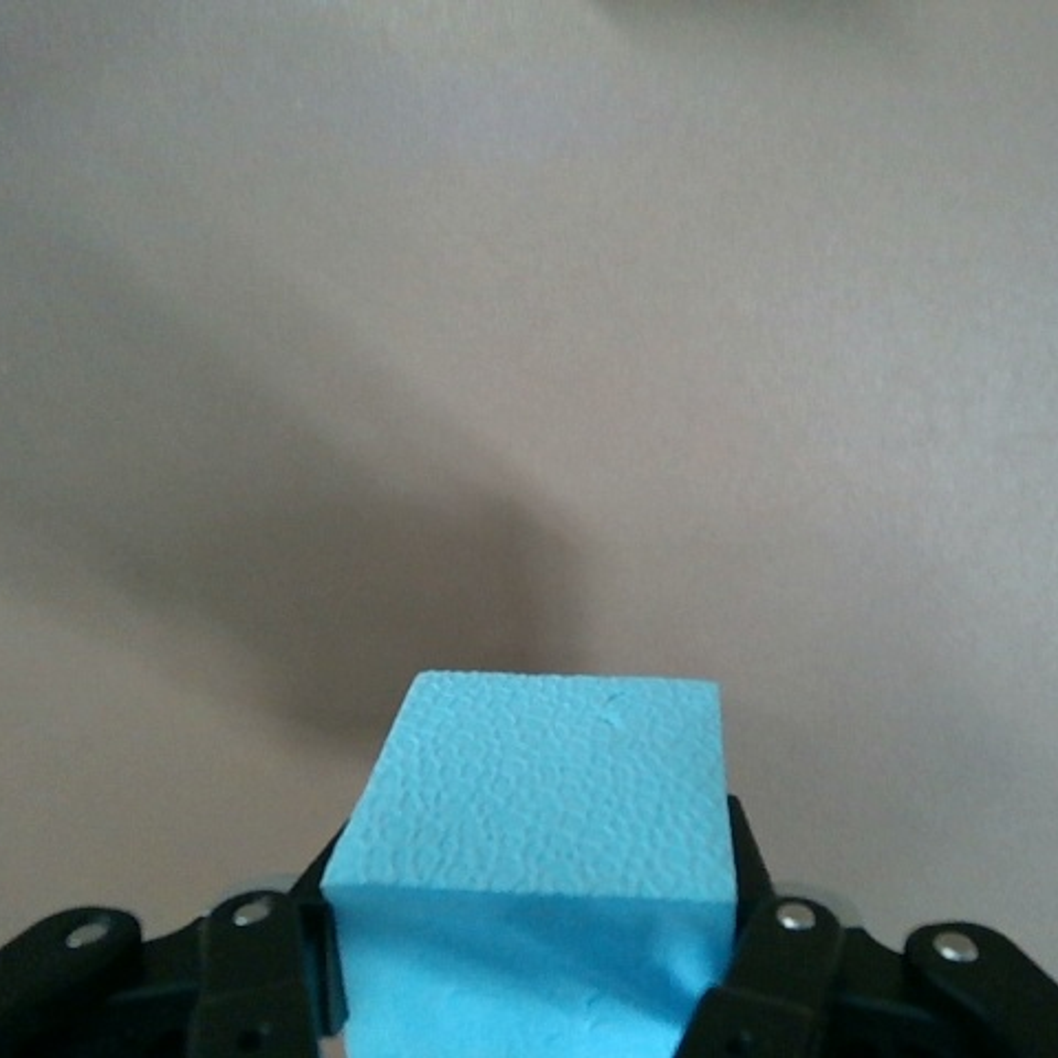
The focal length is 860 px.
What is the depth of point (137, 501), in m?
0.205
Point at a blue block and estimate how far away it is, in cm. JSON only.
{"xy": [534, 882], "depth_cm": 11.8}
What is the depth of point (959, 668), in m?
0.226
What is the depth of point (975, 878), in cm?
24.7
